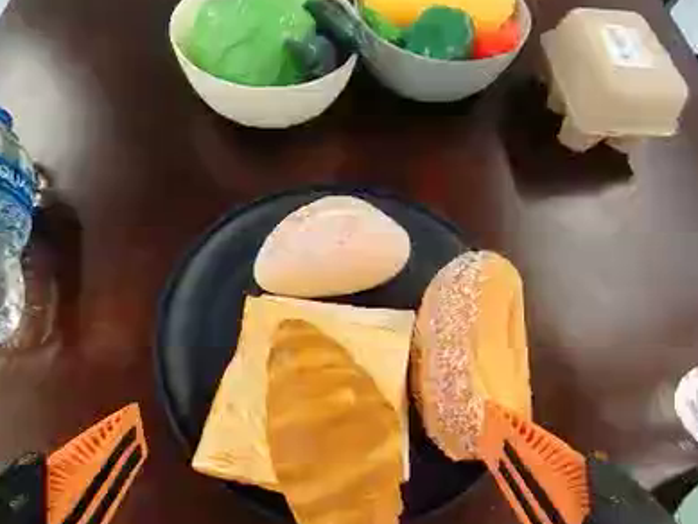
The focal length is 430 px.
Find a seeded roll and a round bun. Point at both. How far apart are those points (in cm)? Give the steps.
Seeded roll: pixel (472, 352), depth: about 24.6 cm
Round bun: pixel (331, 246), depth: about 28.4 cm
Offset in the image plane: about 10.4 cm
Depth offset = 28.4 - 24.6 = 3.8 cm
Total distance = sqrt(offset in the image plane^2 + depth offset^2) = sqrt(10.4^2 + 3.8^2) = 11.1 cm
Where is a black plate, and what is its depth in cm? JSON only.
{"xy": [182, 332], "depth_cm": 29.5}
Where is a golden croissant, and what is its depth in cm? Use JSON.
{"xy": [334, 456], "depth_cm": 19.7}
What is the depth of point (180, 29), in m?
0.360
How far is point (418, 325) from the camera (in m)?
0.280
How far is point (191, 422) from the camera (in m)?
0.268
